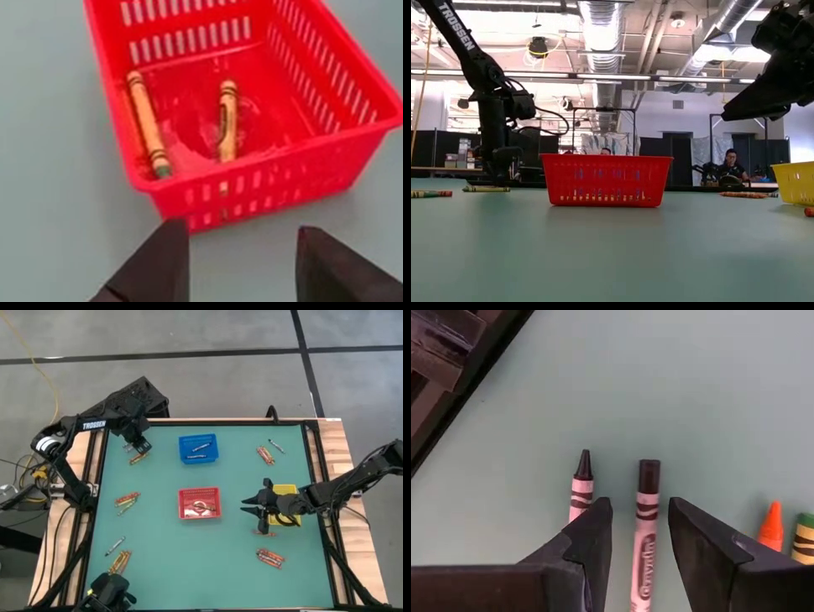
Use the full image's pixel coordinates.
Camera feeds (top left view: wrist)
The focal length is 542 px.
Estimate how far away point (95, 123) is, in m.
0.306
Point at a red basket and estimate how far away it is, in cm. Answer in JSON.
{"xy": [237, 73], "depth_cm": 32.2}
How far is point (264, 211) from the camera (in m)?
0.249
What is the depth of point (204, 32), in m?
0.325
